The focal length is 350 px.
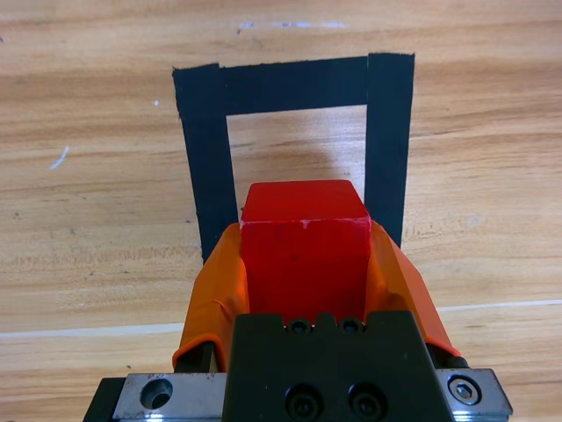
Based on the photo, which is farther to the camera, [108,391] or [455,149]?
[455,149]

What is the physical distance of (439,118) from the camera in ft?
0.506

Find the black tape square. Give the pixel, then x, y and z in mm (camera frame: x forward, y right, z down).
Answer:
[295, 86], at (149, 7, -55)

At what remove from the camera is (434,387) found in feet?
0.200

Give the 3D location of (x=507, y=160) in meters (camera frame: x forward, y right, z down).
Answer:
(0.162, 0.108, -0.025)

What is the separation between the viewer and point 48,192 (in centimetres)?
16.4

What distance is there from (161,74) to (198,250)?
0.276 ft

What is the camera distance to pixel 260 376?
0.209ft

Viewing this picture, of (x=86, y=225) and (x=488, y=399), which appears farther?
(x=86, y=225)

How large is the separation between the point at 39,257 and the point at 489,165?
0.751 feet

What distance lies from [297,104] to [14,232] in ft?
0.503

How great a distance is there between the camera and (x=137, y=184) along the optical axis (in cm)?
16.3

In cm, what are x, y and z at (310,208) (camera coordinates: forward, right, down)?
(11.4, 1.0, -0.2)

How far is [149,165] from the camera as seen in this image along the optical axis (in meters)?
0.160

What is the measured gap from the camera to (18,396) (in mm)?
210

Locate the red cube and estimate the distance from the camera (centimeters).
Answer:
(304, 251), 10.9 centimeters

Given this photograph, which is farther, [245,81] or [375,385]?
[245,81]

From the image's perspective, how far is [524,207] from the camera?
0.560 ft

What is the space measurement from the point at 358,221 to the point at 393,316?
36 mm
